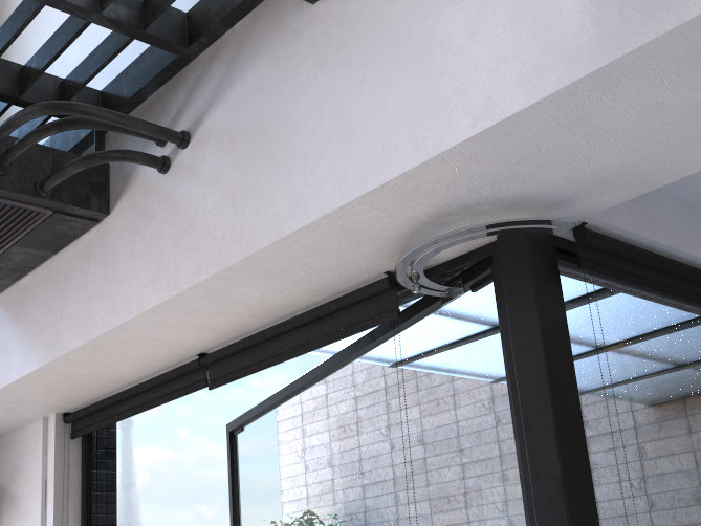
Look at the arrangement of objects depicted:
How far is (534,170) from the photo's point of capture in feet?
7.23

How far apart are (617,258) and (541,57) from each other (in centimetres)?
94

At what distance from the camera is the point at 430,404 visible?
291cm

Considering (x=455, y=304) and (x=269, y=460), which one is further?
(x=269, y=460)

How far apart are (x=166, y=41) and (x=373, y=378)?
1.33 metres

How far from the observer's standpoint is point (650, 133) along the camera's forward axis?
2076 millimetres

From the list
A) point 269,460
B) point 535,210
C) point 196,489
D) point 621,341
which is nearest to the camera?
point 535,210

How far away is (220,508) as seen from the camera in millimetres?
41271

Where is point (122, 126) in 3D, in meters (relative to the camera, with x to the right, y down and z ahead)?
(-0.68, -0.41, 2.79)

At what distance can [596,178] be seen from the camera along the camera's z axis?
228 centimetres

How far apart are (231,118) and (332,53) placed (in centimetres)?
45

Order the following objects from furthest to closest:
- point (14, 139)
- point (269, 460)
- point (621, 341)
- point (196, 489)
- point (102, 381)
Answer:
point (196, 489) > point (269, 460) > point (102, 381) > point (14, 139) > point (621, 341)

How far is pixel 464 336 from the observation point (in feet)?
9.08

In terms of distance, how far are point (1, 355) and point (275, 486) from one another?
1278mm

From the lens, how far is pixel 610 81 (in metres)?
1.85

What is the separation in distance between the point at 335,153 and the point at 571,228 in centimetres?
70

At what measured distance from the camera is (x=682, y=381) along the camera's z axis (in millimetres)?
2921

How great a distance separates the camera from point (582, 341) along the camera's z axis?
8.52 feet

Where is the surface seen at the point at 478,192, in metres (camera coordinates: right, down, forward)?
(0.31, -0.17, 2.29)

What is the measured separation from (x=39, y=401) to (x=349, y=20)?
2.38 metres

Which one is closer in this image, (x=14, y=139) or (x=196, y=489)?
(x=14, y=139)

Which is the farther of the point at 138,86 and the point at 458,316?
the point at 138,86

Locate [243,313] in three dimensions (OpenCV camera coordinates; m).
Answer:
(-0.35, 0.17, 3.04)
